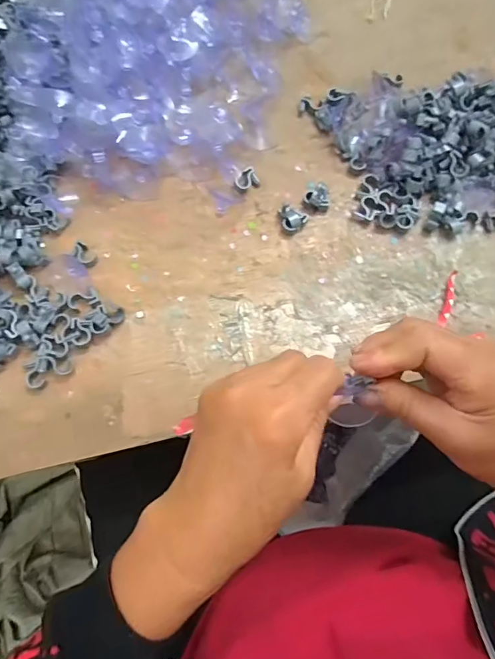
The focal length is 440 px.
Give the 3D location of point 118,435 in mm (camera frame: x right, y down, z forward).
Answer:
(-101, 83, 348)

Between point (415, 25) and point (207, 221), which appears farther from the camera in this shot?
point (415, 25)

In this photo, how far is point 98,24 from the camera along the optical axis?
40.8 cm

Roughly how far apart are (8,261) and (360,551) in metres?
0.389

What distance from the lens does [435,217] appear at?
41.6cm

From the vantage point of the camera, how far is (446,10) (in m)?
0.511

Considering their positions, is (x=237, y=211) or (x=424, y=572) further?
(x=237, y=211)

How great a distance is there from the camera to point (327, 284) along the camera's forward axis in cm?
39.5

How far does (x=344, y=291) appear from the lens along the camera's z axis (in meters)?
0.394

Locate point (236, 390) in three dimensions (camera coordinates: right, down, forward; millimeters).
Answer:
(-5, 30, 219)

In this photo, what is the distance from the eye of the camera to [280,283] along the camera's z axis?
393mm

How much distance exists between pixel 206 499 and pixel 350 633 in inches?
7.39

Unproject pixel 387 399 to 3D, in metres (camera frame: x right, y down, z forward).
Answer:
(0.081, 0.040, 0.259)

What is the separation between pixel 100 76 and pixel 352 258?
292mm

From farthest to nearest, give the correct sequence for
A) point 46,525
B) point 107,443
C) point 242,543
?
point 46,525 > point 107,443 > point 242,543

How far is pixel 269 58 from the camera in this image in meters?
0.470

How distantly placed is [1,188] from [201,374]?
0.814 ft

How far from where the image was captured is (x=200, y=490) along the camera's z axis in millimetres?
212

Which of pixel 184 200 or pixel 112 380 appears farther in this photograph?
pixel 184 200

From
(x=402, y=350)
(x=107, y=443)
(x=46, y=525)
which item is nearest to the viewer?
(x=402, y=350)

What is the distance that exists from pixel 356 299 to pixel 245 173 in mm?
161

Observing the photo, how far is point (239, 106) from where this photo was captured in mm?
452

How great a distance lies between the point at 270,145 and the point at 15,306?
0.282 metres
